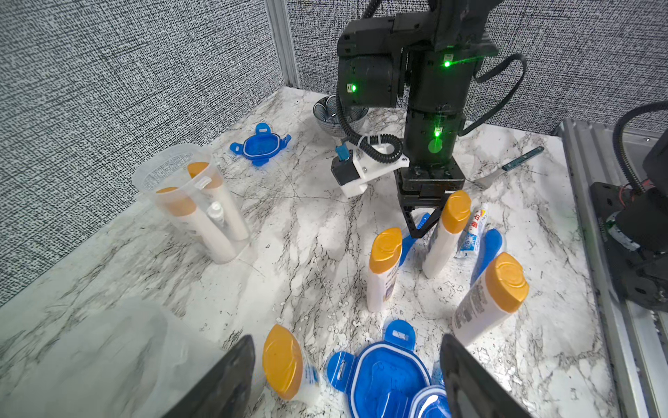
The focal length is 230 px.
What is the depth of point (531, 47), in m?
0.47
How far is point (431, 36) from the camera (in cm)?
18.9
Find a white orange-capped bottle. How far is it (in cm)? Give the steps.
Position in the image: (293, 378)
Opposite edges: (268, 382), (307, 356)
Apparent size = √((307 - 268)² + (382 - 356)²) = 47 px
True size ≈ 3.1 cm
Depth = focal length × true size / apparent size = 230 × 3.1 / 47 = 15.2 cm
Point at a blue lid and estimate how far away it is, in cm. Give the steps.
Position in the image: (381, 378)
Opposite edges: (348, 397), (418, 358)
Apparent size = √((418 - 348)² + (397 - 358)²) = 80 px
True size ≈ 7.9 cm
Depth = focal length × true size / apparent size = 230 × 7.9 / 80 = 22.7 cm
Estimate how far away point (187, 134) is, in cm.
49.0
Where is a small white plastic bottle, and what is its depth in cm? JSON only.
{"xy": [455, 215], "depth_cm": 21.9}
